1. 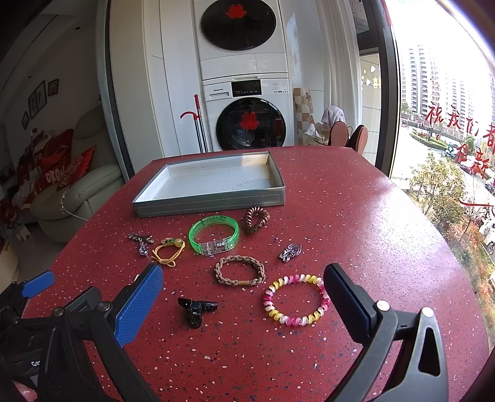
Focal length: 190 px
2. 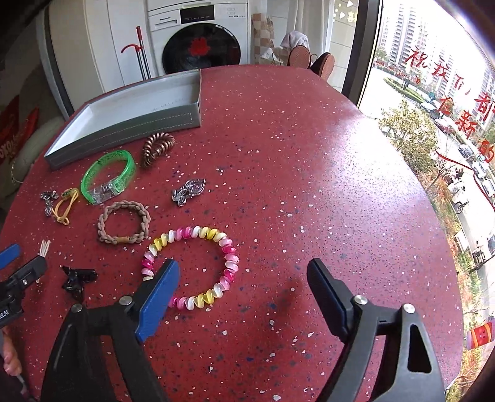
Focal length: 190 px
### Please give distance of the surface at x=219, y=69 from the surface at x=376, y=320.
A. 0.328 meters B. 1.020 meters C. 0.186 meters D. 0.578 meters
D. 0.578 meters

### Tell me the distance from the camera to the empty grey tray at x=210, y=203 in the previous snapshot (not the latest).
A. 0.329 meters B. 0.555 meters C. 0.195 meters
A. 0.329 meters

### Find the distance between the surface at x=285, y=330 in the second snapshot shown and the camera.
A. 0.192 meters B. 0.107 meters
B. 0.107 meters

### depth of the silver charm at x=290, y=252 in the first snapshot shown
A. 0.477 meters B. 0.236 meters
B. 0.236 meters

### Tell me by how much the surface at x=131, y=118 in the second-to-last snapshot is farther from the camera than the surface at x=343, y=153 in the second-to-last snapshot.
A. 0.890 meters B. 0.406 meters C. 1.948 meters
B. 0.406 meters

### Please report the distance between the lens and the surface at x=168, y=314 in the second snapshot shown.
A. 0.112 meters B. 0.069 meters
A. 0.112 meters

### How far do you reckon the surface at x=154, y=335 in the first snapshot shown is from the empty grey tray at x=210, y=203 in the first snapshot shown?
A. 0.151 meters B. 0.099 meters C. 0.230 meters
C. 0.230 meters

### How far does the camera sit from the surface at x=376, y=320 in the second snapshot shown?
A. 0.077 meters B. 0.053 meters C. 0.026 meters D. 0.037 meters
B. 0.053 meters

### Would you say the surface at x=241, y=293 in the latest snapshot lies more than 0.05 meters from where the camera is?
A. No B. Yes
B. Yes

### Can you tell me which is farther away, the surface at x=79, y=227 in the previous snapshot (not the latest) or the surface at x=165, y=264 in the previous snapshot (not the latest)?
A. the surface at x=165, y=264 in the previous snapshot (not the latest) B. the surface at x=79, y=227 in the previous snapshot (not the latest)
B. the surface at x=79, y=227 in the previous snapshot (not the latest)

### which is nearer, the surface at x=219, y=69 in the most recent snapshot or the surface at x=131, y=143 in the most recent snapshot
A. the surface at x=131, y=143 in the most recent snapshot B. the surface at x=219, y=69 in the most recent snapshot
A. the surface at x=131, y=143 in the most recent snapshot

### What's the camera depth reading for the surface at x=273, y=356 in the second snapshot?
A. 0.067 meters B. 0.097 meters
B. 0.097 meters

